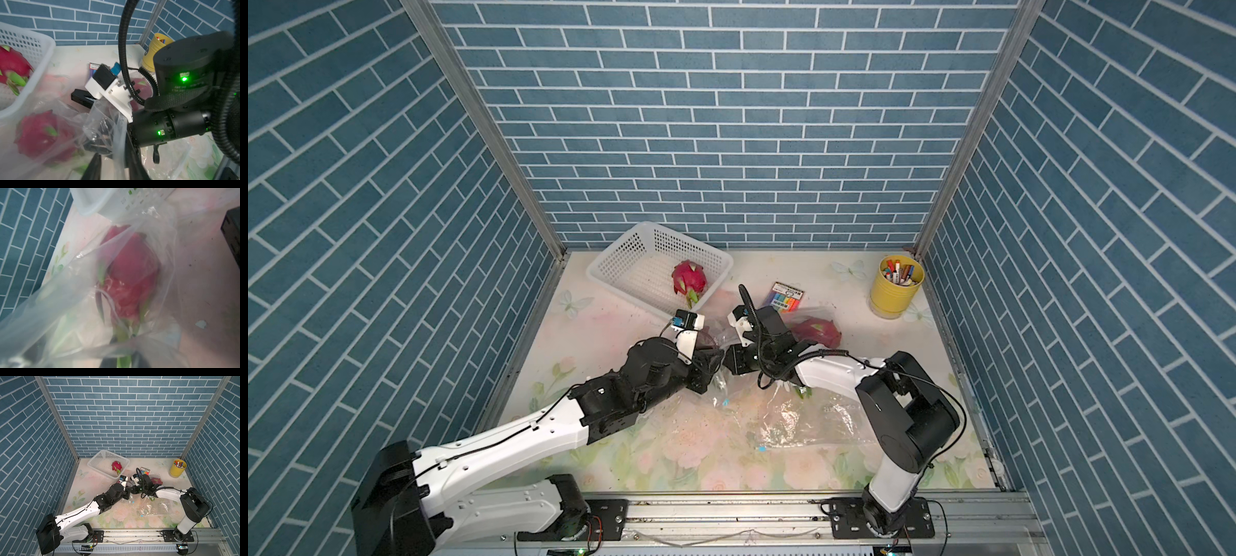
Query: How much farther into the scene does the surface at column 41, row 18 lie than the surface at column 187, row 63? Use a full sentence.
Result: Along the optical axis, the surface at column 41, row 18 lies beyond the surface at column 187, row 63 by 30.1 centimetres.
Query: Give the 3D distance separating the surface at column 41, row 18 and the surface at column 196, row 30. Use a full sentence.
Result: The 3D distance between the surface at column 41, row 18 and the surface at column 196, row 30 comes to 68.3 centimetres.
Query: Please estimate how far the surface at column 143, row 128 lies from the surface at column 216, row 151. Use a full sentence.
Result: The actual distance between the surface at column 143, row 128 and the surface at column 216, row 151 is close to 47.6 centimetres.
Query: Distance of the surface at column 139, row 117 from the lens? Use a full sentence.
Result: Seen from the camera, the surface at column 139, row 117 lies at a depth of 14.9 centimetres.
